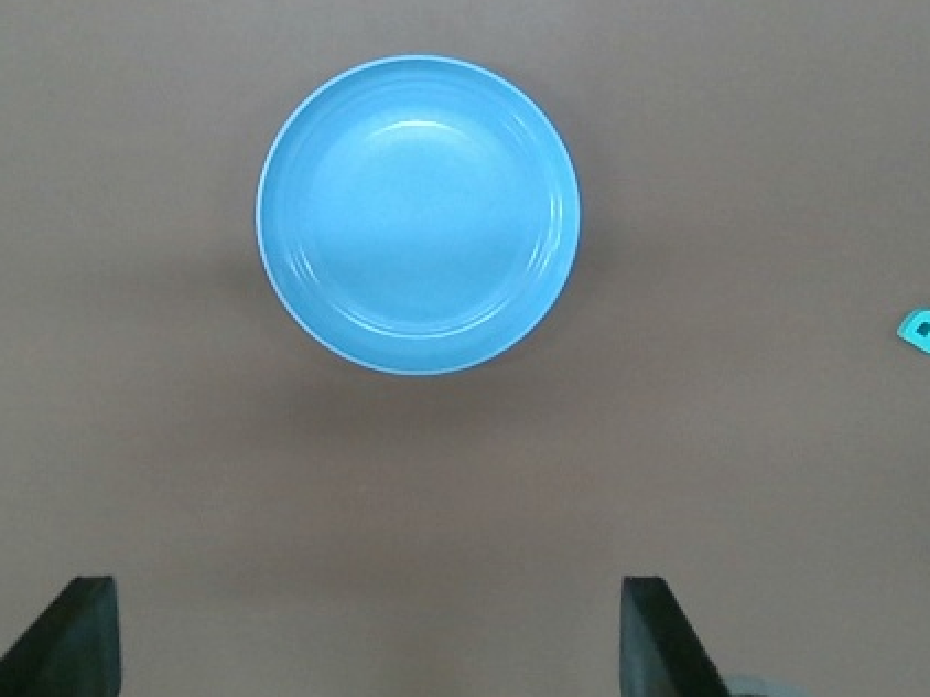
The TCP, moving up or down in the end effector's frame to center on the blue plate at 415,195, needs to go 7.7 cm up.
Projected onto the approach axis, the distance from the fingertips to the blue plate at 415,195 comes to 38.1 cm.
